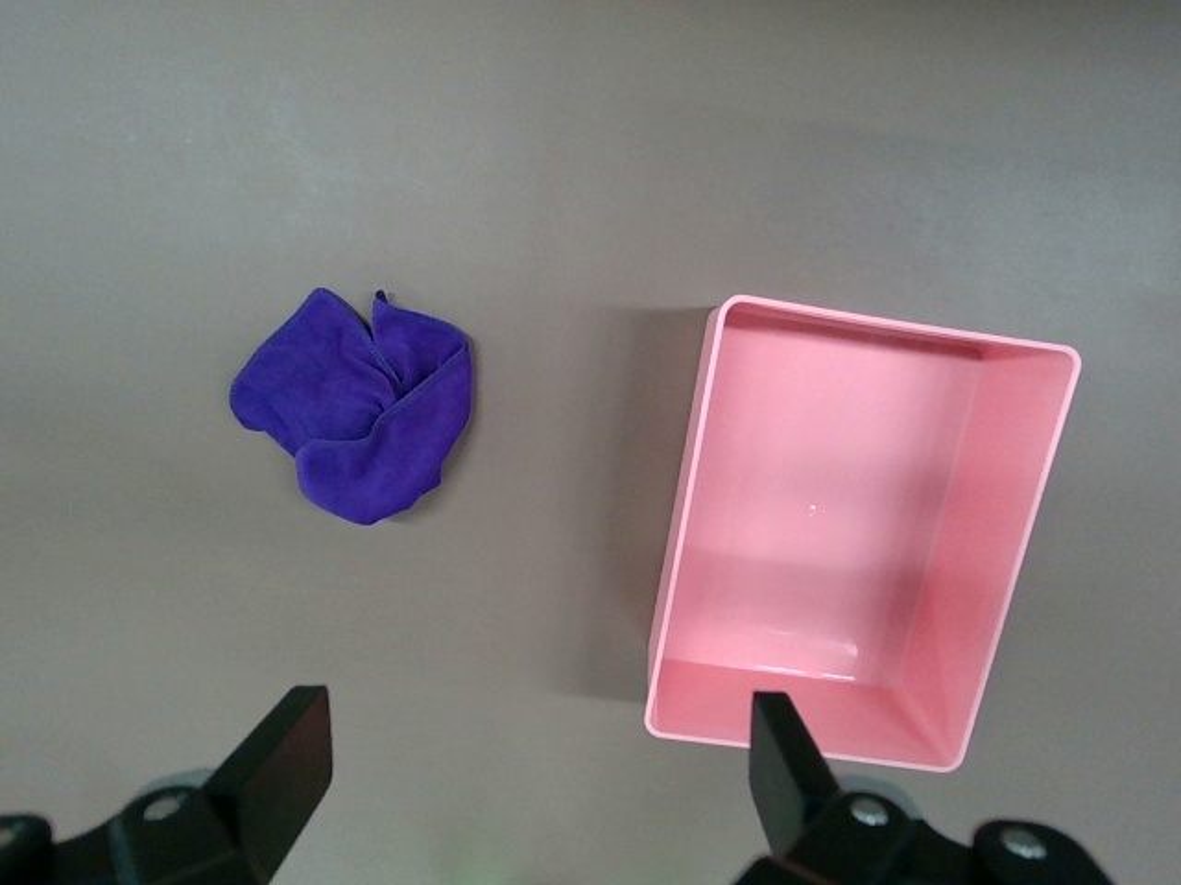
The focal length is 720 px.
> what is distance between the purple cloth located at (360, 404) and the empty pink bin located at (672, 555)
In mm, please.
Around 261 mm.
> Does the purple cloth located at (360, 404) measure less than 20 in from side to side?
yes
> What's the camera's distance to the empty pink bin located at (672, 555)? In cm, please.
I'd estimate 51.3 cm.
